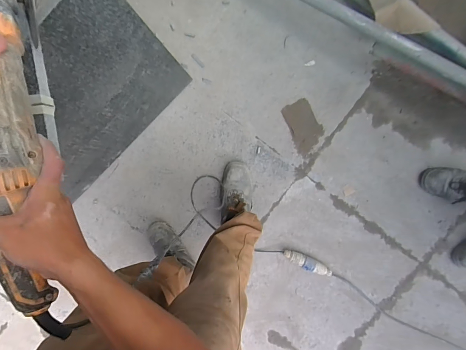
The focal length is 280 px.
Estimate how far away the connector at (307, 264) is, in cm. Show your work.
Endpoints: (283, 251), (331, 275)
Real size ≈ 21.5 cm
Size in the image = √((331 − 283)² + (275 − 251)²) = 54 px
Distance = focal length × real size / size in the image = 280 × 21.5 / 54 = 111.5 cm
